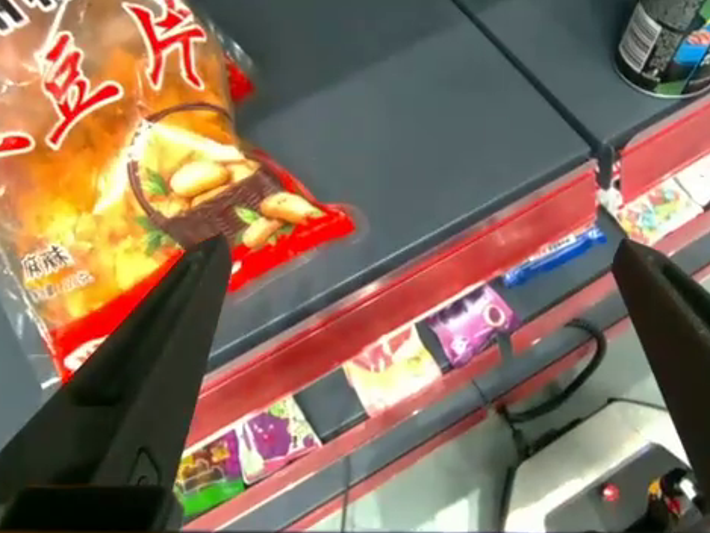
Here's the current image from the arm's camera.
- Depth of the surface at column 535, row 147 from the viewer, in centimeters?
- 30.1 centimeters
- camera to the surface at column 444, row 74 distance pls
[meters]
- 0.334 meters
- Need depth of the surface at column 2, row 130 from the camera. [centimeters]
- 25.2 centimeters
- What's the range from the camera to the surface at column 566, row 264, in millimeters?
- 679 millimeters
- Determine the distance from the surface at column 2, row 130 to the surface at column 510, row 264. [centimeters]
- 27.7 centimeters
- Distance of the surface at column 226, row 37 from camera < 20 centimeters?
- no
